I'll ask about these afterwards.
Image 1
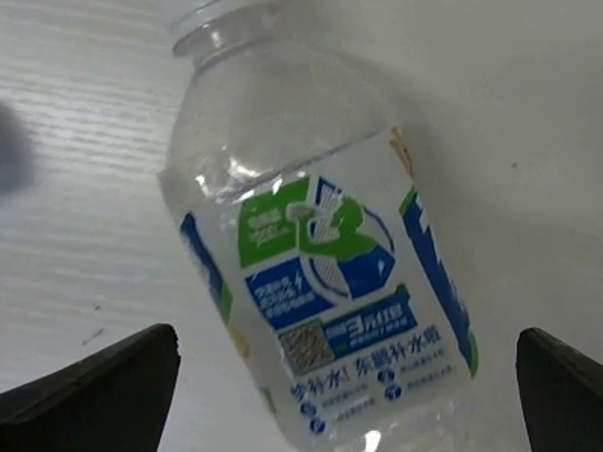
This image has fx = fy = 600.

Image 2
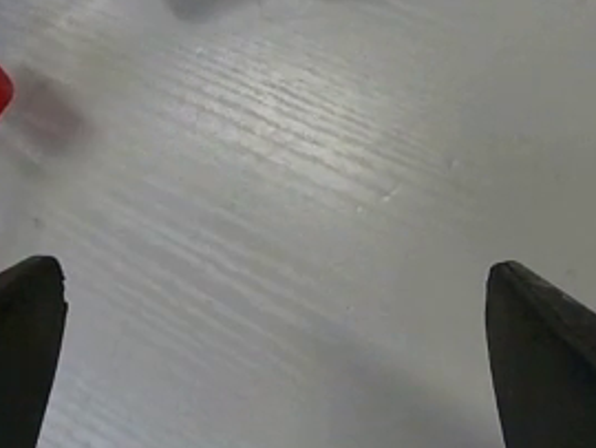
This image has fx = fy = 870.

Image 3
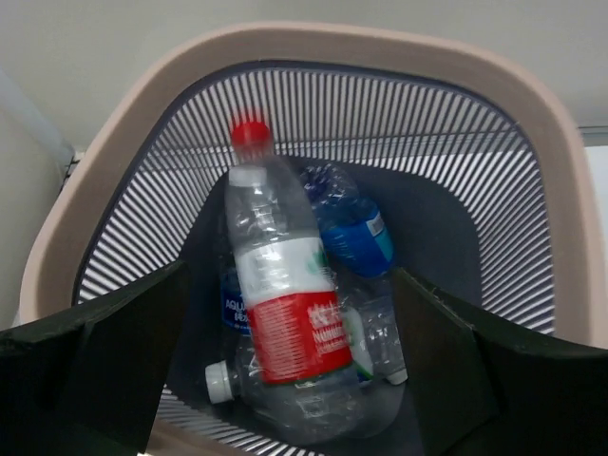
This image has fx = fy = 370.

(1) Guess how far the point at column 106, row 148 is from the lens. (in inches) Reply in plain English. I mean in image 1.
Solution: It's roughly 8.3 inches from the lens.
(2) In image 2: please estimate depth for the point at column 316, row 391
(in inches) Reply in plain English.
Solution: About 9.5 inches.
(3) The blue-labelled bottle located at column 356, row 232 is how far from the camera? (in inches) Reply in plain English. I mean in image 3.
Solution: I'd say 13.1 inches.
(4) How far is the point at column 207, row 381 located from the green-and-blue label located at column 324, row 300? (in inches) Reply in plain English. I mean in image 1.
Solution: Just about 3.7 inches.
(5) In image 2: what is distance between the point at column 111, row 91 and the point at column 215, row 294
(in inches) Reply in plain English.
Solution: Just about 2.7 inches.
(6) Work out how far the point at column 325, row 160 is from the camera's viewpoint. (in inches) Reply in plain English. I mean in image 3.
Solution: Close to 12.9 inches.
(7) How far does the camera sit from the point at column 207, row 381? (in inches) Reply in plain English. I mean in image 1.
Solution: Depth: 8.7 inches.
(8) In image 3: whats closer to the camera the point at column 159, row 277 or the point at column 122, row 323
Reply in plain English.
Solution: That's the point at column 122, row 323.
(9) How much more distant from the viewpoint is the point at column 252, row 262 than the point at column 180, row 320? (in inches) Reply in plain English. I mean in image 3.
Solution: Roughly 6.1 inches.
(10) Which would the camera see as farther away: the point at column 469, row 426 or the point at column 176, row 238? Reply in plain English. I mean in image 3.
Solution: The point at column 176, row 238 is farther.
